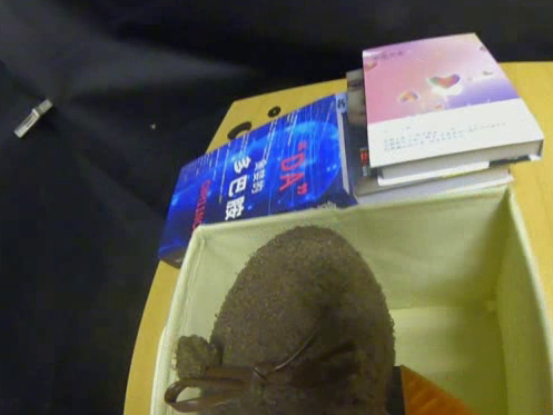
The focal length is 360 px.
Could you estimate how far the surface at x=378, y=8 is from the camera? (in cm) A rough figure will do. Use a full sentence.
The camera sees the surface at x=378, y=8 at a depth of 49 cm.
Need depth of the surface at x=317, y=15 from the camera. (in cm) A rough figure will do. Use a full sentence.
The surface at x=317, y=15 is at a depth of 53 cm.
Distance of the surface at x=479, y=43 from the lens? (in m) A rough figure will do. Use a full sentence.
The surface at x=479, y=43 is at a depth of 0.37 m.
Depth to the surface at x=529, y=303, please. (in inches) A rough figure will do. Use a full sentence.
The camera sees the surface at x=529, y=303 at a depth of 5 in.
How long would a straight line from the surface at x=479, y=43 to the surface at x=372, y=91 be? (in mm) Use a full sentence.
The 3D distance between the surface at x=479, y=43 and the surface at x=372, y=91 comes to 176 mm.
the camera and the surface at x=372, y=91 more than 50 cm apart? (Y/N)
N
